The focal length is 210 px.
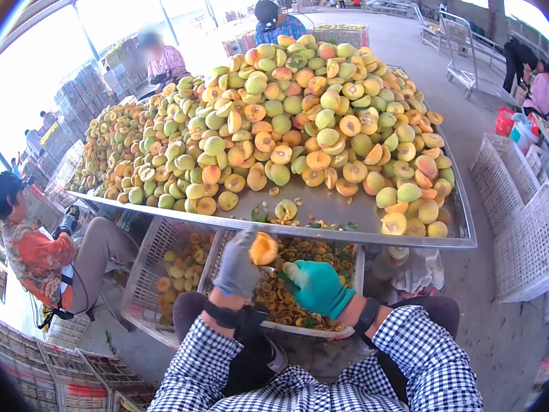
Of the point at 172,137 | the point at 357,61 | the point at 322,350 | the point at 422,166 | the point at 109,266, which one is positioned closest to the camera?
the point at 422,166

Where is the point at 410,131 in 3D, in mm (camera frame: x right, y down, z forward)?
(386, -210, 481)

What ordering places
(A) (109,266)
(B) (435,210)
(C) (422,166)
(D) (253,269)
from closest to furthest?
(D) (253,269) < (B) (435,210) < (C) (422,166) < (A) (109,266)

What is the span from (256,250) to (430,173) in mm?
473

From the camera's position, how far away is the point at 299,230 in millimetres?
452

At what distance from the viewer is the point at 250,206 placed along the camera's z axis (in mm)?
597

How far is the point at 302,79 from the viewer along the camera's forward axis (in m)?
0.58

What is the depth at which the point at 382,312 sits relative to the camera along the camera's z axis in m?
0.28

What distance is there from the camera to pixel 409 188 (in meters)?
0.40

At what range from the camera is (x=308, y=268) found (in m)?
0.33

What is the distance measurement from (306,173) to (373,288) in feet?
1.80

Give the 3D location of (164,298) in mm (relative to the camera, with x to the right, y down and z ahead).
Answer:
(-497, 416, 793)

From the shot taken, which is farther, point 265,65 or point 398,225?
point 265,65

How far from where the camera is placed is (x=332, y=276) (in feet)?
1.13

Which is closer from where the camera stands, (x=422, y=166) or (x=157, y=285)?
(x=422, y=166)

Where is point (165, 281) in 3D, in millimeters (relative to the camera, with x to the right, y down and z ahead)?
(-479, 330, 794)

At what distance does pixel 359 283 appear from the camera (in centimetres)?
50.4

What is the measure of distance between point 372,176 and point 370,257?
0.850ft

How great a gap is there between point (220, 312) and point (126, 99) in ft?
7.56

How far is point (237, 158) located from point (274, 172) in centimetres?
12.5

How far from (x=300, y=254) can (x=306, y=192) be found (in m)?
0.24

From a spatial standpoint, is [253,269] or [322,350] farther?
[322,350]

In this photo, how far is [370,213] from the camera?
495 millimetres
